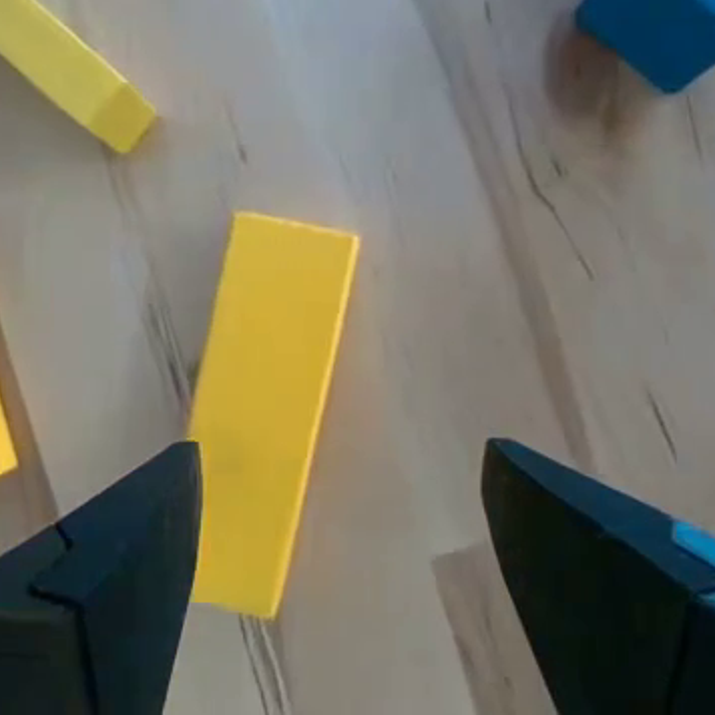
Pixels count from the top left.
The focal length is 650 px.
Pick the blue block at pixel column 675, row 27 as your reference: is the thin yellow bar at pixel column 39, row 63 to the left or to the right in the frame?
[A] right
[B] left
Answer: [B] left
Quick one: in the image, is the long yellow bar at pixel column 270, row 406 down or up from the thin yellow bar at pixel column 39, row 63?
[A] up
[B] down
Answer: [B] down
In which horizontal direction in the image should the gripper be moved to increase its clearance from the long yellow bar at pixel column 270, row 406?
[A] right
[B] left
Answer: [A] right
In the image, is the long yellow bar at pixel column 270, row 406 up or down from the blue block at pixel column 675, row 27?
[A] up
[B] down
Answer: [B] down
